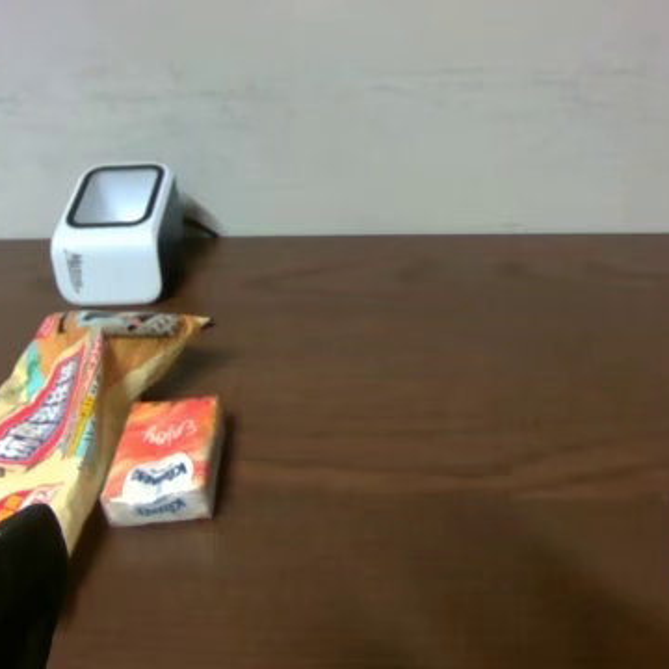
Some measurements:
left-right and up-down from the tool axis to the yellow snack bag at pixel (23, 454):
Left: 17.0 cm / down: 11.0 cm.
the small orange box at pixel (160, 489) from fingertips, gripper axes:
Left: 9.6 cm / down: 11.7 cm / forward: 15.9 cm.
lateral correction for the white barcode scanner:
Left.
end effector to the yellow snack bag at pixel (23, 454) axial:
17.5 cm.
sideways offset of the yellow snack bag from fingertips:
Left: 17.0 cm.
